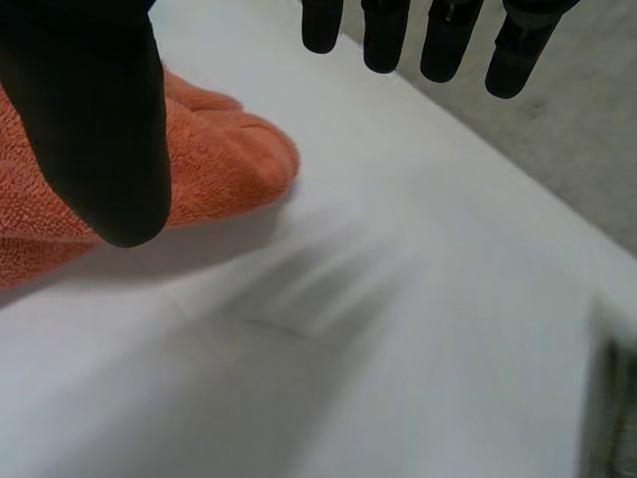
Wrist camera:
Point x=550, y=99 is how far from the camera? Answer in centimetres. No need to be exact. About 57 cm from the camera.
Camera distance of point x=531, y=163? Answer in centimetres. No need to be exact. Estimated at 61 cm.
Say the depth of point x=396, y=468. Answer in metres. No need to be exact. It's 0.21 m away.
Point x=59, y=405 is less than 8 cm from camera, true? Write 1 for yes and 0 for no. 0
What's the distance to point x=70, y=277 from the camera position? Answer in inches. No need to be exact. Point x=70, y=277 sits about 8 in away.
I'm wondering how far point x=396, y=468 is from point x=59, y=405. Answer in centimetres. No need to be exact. They're about 15 cm apart.
